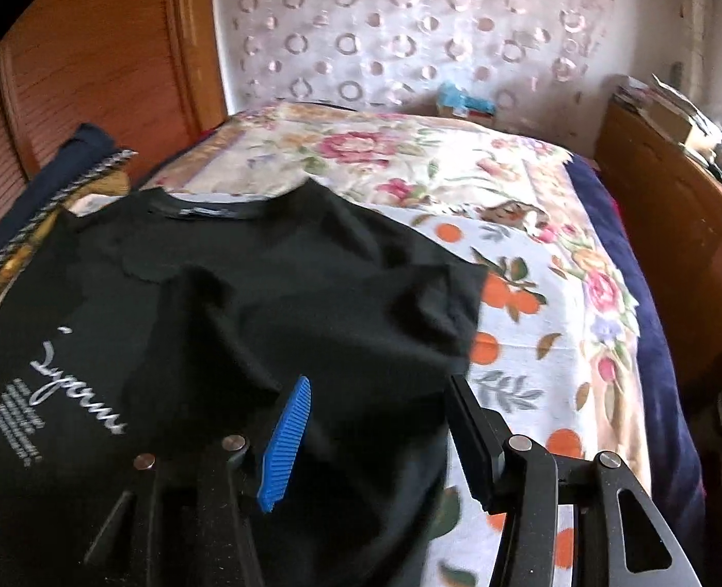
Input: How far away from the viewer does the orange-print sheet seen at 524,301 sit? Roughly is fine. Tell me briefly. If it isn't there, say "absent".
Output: Measured from the camera, the orange-print sheet seen at 524,301 is 18 cm away.
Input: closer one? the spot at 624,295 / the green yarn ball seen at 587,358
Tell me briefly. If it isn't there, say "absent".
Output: absent
